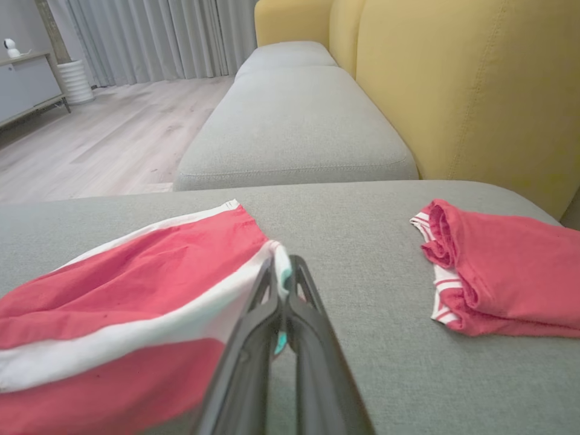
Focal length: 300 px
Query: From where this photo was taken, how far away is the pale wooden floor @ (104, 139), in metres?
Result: About 1.965 m
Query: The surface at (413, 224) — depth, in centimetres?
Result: About 38.4 cm
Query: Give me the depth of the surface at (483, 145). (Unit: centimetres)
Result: About 57.4 cm
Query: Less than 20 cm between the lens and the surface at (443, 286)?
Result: No
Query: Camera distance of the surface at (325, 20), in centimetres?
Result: About 247.1 cm
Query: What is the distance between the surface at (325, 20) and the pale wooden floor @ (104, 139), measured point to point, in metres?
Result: About 1.906 m
